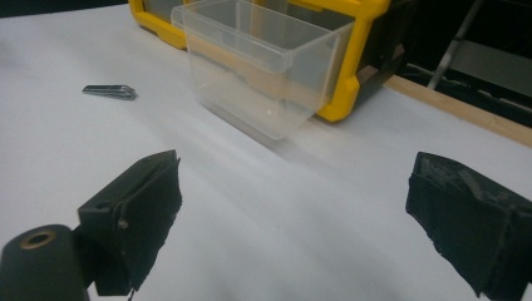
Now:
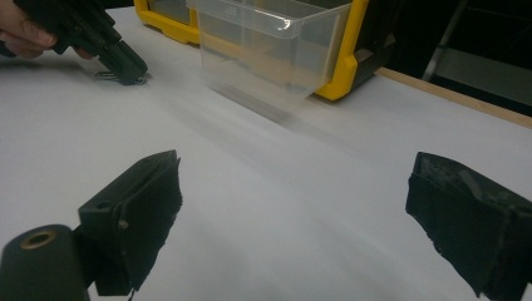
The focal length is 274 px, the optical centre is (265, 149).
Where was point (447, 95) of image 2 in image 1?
[458, 110]
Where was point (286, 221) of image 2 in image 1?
[270, 276]
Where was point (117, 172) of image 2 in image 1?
hidden
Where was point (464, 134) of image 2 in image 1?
[474, 163]
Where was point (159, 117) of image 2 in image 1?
[145, 141]
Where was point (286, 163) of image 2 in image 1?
[276, 201]
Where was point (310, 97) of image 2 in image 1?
[309, 115]
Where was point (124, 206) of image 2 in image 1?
on the gripper
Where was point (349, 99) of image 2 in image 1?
[350, 119]
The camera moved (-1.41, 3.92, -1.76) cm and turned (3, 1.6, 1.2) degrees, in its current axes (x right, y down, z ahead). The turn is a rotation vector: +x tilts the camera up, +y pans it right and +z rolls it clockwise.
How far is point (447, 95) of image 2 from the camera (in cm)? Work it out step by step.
Match in image 1: (458, 110)
Lens distortion: small
Corrected for the turn = (458, 110) rotated by (-3, -1.6, -1.2) degrees = (445, 121)
Parallax in y = 121 - 95 = 26 px
Pixels from centre = 121 - 149 = -28 px
Depth = (focal length × move down - pixels from centre × move ahead) / parallax = (274 × 3.92 - (-28) × (-1.76)) / 26 = (1074.08 - 49.28) / 26 = 1024.8 / 26 = 39.4 cm
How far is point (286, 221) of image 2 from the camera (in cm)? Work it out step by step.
Match in image 1: (270, 276)
Lens distortion: small
Corrected for the turn = (270, 276) rotated by (-3, -1.6, -1.2) degrees = (265, 294)
Parallax in y = 294 - 221 = 73 px
Pixels from centre = 294 - 149 = 145 px
Depth = (focal length × move down - pixels from centre × move ahead) / parallax = (274 × 3.92 - 145 × (-1.76)) / 73 = (1074.08 - (-255.2)) / 73 = 1329.28 / 73 = 18.2 cm
